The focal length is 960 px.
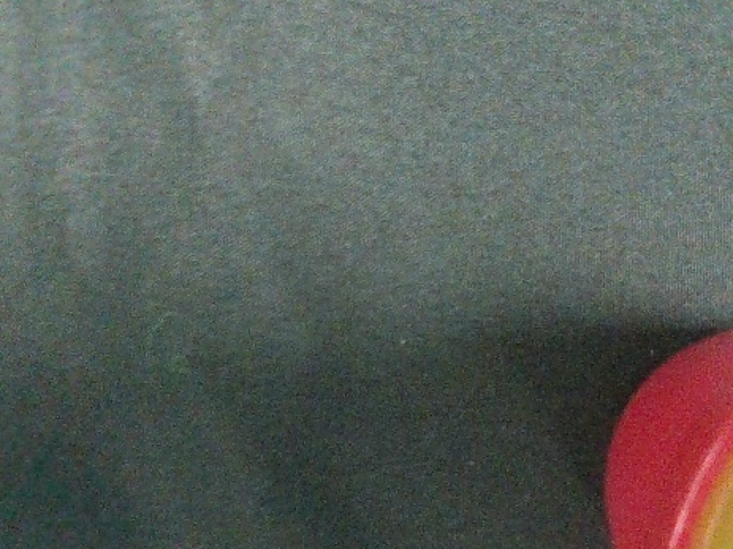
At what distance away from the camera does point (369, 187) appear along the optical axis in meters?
0.178

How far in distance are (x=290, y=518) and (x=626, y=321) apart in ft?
0.235

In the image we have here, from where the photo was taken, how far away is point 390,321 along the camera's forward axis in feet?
0.582

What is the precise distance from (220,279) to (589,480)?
0.077 m

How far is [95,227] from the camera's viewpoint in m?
0.182

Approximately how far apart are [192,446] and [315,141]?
0.200ft

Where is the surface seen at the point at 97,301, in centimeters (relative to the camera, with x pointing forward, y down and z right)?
(18.2, 0.5, -5.0)

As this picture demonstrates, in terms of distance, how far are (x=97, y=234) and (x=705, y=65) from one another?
0.116 m

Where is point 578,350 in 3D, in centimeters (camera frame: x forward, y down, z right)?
(17.5, 1.4, 3.9)

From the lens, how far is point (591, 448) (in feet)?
0.572

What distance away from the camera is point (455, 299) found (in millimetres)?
177

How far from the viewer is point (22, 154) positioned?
18.3 centimetres

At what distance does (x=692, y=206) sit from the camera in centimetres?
17.3

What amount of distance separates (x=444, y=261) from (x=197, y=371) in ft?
0.164

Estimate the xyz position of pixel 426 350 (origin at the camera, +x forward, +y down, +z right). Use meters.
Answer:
(0.177, 0.014, 0.011)

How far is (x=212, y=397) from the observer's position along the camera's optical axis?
18.0cm

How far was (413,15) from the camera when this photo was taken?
0.178 metres

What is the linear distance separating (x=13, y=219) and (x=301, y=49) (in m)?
0.062
